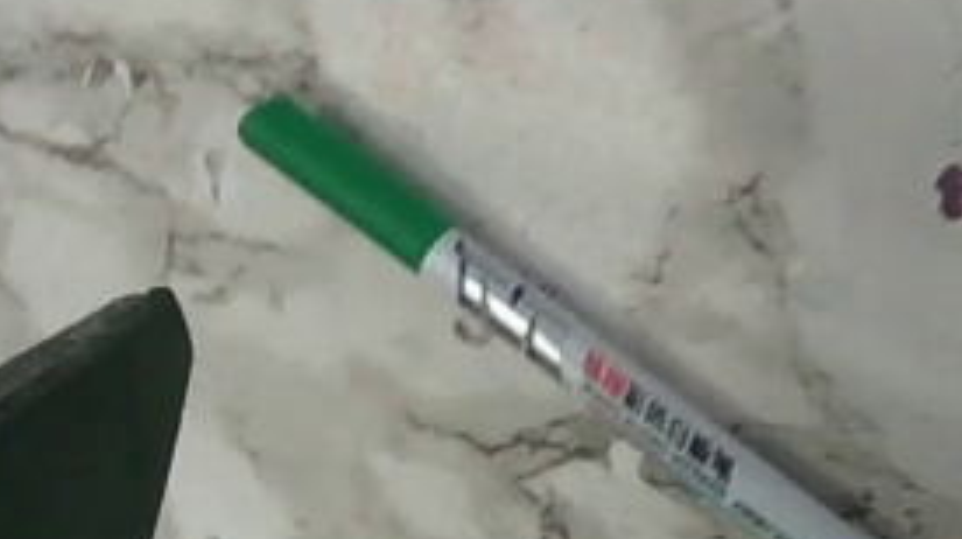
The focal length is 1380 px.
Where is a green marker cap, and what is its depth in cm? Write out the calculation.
Location: (285, 134)
Edge pixels: (254, 108), (437, 243)
Size in the image = √((437 − 254)² + (243 − 108)²) = 227 px
Physical size ≈ 4.1 cm
Depth = focal length × physical size ÷ size in the image = 1380 × 4.1 ÷ 227 = 24.9 cm
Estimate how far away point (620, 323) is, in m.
0.231
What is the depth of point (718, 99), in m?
0.217
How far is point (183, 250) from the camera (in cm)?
26.9
